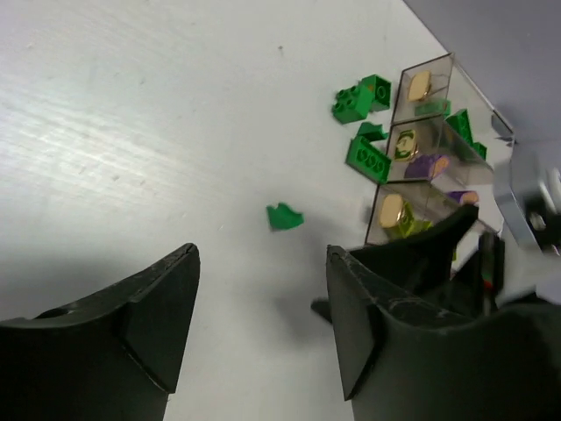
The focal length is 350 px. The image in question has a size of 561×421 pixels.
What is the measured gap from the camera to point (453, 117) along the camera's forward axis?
0.463 meters

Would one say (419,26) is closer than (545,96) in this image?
Yes

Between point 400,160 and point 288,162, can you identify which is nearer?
point 288,162

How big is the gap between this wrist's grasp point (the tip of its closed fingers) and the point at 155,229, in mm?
138

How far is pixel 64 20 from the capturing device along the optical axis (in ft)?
0.720

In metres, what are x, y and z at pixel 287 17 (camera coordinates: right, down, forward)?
(0.013, -0.190, 0.329)

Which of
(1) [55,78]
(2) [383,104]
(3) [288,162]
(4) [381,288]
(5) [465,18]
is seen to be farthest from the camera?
(5) [465,18]

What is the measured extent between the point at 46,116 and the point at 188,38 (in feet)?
0.401

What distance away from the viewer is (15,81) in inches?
8.08

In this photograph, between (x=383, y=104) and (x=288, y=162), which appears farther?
(x=383, y=104)

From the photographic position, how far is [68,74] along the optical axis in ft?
0.728

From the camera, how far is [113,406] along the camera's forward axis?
7.7 cm

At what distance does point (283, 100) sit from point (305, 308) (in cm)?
20.9

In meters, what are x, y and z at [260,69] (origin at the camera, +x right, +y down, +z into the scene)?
(-0.012, -0.131, 0.313)

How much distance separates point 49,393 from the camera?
5.8cm

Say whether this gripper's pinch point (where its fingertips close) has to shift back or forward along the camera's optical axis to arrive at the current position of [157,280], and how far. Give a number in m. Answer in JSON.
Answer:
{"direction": "back", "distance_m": 0.048}

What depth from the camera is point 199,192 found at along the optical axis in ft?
0.919

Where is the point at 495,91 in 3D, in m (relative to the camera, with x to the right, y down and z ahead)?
(0.384, -0.211, 0.588)

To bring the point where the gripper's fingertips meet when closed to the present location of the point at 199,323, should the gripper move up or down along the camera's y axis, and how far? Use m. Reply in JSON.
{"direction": "down", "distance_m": 0.073}

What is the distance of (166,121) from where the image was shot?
262mm

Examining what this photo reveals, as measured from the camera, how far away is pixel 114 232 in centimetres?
24.2

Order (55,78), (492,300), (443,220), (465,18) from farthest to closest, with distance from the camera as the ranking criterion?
(465,18) → (443,220) → (55,78) → (492,300)

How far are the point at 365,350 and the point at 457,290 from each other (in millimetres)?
136

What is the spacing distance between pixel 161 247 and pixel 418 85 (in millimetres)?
346

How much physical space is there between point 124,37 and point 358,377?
260mm

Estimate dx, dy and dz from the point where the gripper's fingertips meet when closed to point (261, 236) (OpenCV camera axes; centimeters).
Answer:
(-0.6, 0.4, 16.9)

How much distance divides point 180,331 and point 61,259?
0.144 metres
